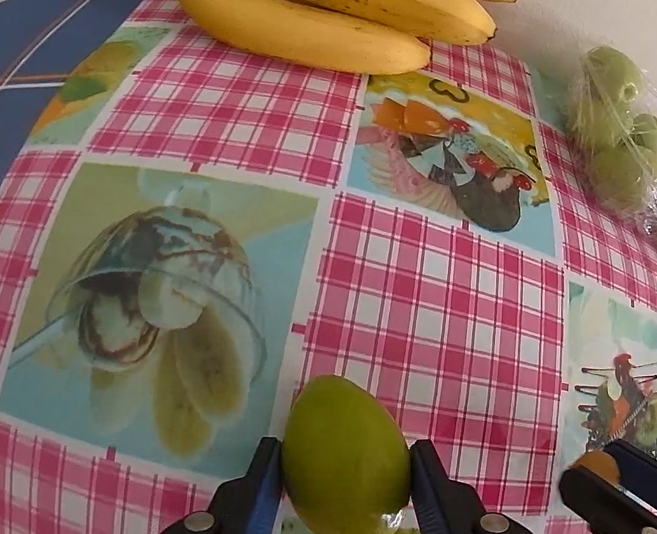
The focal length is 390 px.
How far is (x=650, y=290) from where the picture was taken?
19.0cm

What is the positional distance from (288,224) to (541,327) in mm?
122

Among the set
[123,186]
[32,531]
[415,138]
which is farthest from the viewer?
[415,138]

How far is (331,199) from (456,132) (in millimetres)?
92

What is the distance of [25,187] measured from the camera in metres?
0.143

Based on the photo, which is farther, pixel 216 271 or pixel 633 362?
pixel 633 362

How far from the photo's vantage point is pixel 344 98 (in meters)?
0.194

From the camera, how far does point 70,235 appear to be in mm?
138

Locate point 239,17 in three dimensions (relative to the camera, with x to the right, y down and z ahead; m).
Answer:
(-0.048, -0.138, 0.177)

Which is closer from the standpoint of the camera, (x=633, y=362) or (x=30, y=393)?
(x=30, y=393)

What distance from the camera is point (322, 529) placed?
9.2cm

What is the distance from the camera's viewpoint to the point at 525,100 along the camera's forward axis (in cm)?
23.8

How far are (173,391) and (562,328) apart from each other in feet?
0.567

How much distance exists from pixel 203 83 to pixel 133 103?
3.8cm

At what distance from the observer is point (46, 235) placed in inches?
5.35

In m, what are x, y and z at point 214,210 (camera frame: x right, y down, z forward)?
(-0.045, -0.024, 0.152)

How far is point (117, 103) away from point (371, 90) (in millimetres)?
135

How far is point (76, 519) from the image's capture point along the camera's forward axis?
96 mm

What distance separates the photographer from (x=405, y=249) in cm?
16.1

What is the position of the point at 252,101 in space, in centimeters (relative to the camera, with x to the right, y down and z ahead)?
(-3.8, -8.5, 18.2)

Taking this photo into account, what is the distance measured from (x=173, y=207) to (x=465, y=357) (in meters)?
0.133

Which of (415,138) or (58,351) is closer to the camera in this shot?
(58,351)

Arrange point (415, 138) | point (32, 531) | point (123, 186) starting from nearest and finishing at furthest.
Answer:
point (32, 531) < point (123, 186) < point (415, 138)
